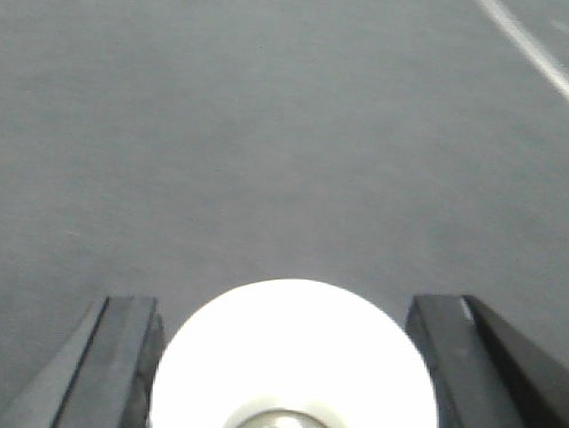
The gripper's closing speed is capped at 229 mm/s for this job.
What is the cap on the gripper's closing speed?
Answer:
The closing speed is capped at 229 mm/s.
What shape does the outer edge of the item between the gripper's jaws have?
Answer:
Its visible outer edge is rounded, like part of a circle or oval.
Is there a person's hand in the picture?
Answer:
No, there isn't one.
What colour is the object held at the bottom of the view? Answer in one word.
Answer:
White
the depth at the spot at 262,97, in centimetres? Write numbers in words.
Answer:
Sixty-one centimetres.
